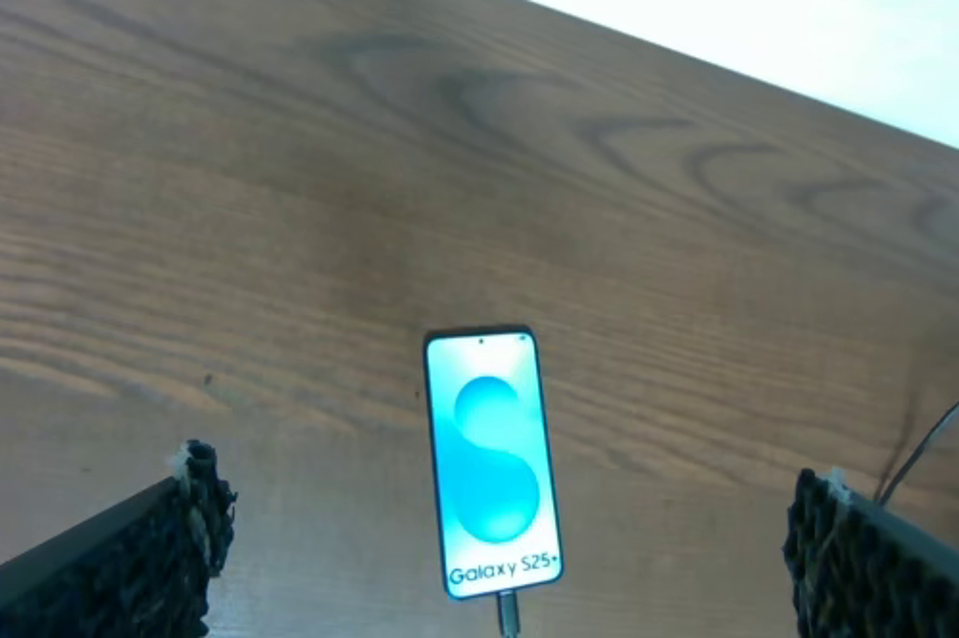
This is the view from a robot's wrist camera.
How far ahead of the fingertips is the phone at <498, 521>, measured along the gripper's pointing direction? roughly 211 millimetres
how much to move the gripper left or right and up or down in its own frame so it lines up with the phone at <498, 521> 10 millimetres to the left and 223 millimetres down
